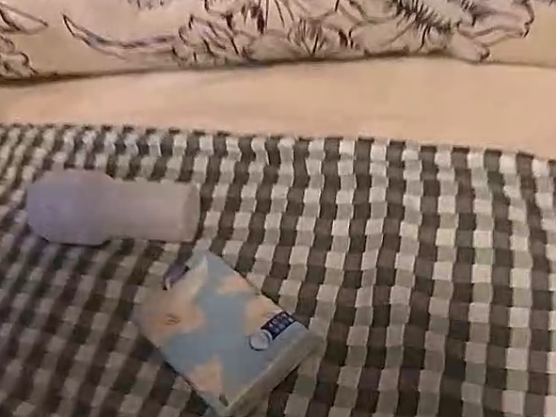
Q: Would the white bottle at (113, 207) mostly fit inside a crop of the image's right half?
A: no
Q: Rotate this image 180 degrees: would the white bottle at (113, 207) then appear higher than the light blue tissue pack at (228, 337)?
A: no
